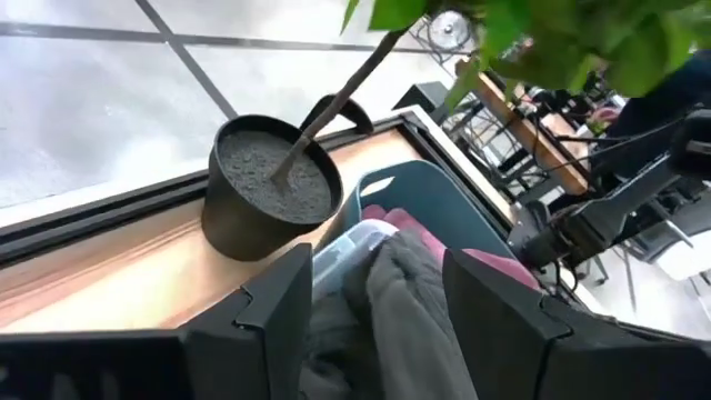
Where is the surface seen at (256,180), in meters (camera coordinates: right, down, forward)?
(-0.088, -0.020, 0.312)

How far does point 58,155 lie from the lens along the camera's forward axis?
44.74 inches

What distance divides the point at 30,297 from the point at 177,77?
5.591 feet

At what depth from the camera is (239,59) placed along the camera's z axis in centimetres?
208.3

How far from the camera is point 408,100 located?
6.925 feet

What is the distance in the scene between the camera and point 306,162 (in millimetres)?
363

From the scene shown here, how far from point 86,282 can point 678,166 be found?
0.550 m

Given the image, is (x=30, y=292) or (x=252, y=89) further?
(x=252, y=89)

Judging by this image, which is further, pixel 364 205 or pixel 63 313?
pixel 364 205

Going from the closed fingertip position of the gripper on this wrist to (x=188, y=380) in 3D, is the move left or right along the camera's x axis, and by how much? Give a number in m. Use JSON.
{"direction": "left", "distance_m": 0.027}

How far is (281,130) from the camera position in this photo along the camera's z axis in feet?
1.175

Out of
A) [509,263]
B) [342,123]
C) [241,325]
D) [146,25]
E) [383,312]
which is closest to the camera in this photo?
[241,325]

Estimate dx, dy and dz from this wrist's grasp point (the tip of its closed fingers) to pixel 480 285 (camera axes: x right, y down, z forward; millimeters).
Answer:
(18, 0, -27)

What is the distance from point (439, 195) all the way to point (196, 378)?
420 millimetres

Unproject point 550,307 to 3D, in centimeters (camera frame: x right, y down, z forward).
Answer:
(3.7, 2.0, 7.0)

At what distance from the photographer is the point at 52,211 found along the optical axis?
0.886 feet

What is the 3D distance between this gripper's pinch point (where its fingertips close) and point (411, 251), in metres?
0.137

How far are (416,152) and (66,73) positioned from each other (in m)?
1.420

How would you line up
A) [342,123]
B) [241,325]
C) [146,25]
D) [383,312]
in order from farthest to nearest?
[146,25]
[342,123]
[383,312]
[241,325]

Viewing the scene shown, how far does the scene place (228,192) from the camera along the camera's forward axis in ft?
0.911

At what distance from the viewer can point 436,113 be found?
5.685 ft

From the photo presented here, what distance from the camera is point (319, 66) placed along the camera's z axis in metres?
2.646

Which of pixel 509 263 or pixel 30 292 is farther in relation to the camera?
pixel 509 263

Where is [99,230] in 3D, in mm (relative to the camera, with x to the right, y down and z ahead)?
(-210, 22, 290)

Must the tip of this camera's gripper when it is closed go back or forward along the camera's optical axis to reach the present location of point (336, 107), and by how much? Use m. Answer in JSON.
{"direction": "forward", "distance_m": 0.158}

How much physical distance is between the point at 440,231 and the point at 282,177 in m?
0.220

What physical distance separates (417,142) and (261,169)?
1.512ft
